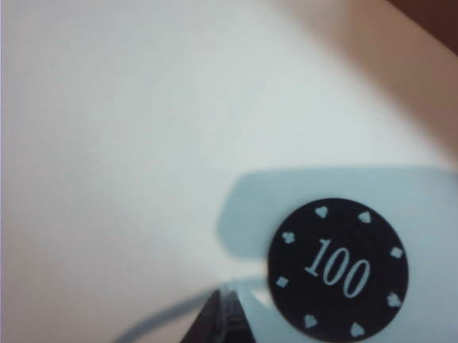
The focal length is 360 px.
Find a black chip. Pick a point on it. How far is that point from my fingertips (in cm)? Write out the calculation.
Where the fingertips would meet: pixel (224, 291), depth ≈ 9.6 cm
Black chip: pixel (339, 275), depth ≈ 10.5 cm
Ahead = object depth − fingertip depth = 10.5 − 9.6 = 0.9 cm
Right of the fingertips ≈ 3.2 cm
Down from the fingertips ≈ -0.1 cm
Straight-line distance = √(ahead² + right² + down²) = √(0.9² + 3.2² + (-0.1)²) = 3.3 cm
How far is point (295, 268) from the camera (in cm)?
10.8
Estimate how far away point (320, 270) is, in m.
0.11
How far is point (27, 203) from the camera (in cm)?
13.5
